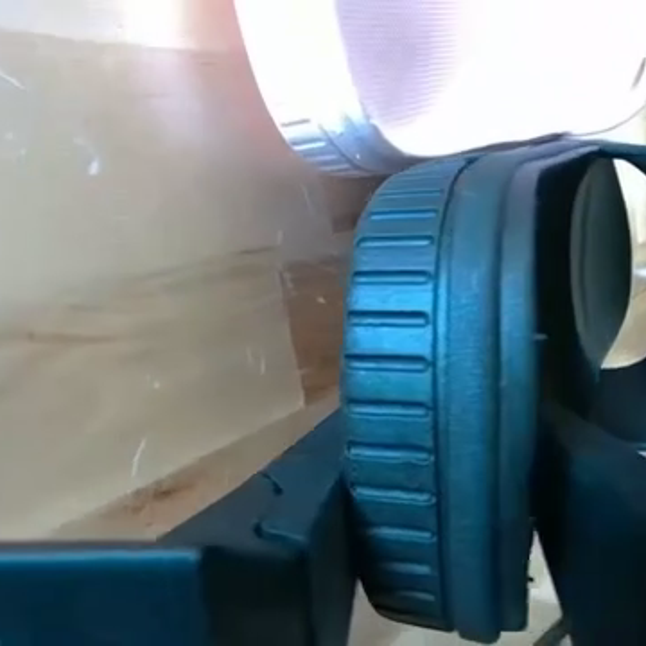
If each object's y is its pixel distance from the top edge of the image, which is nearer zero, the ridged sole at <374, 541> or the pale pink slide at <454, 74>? the pale pink slide
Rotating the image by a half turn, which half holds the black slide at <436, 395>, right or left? left
